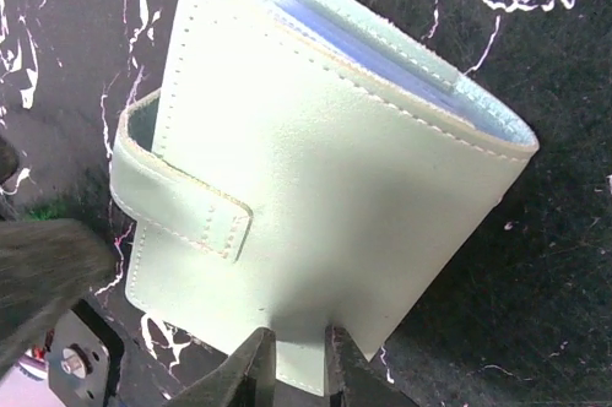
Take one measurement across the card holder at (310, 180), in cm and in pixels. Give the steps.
Actual size ≈ 9.9 cm
Edge pixels: (181, 327), (391, 26)
Size in the image = √((391 − 181)² + (327 − 26)²) = 367 px
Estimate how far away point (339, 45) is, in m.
0.116
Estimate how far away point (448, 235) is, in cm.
11.8
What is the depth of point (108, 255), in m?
0.107
